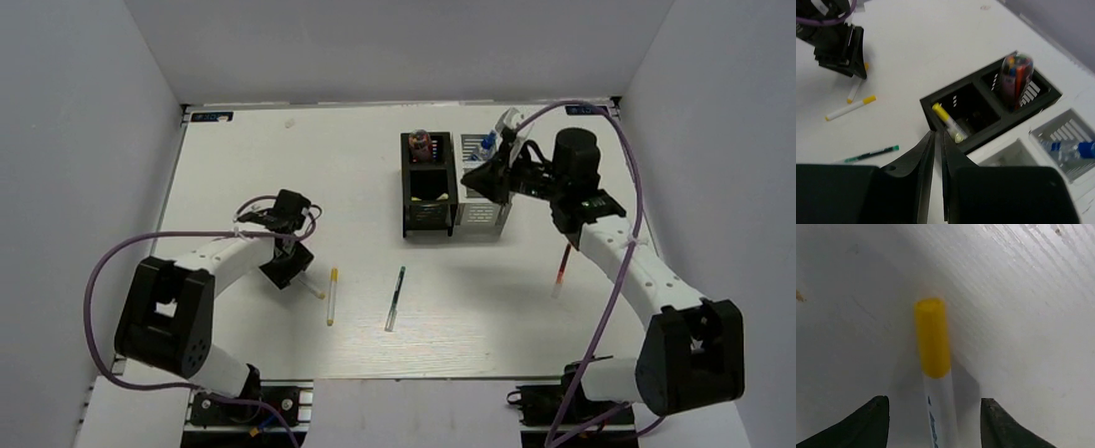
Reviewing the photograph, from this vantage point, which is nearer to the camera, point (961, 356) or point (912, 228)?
point (912, 228)

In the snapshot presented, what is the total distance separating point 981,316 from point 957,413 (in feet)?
0.16

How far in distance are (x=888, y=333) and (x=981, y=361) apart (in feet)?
0.14

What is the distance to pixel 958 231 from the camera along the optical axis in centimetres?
12.6

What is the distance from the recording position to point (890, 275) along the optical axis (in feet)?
0.43

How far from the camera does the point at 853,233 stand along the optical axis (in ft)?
0.41

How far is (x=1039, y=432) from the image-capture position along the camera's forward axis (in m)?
0.17

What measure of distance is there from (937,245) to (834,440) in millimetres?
77

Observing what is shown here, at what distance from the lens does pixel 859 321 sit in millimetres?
137

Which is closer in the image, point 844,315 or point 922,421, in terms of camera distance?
point 844,315

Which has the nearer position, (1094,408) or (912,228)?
(912,228)

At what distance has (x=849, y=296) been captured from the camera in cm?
13.3

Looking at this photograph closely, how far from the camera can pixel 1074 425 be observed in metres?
0.17

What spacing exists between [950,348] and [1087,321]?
0.06 metres

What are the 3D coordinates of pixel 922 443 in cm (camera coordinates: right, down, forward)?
(-1.1, 5.3, 16.5)

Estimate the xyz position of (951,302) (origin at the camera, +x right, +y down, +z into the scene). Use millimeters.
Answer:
(2, -13, 137)

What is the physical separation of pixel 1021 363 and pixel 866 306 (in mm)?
71

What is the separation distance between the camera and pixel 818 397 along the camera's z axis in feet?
0.49

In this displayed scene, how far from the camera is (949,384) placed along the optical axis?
0.15 metres

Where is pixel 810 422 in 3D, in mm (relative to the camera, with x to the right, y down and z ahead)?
(-63, 41, 155)

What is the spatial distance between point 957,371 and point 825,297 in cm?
6.3
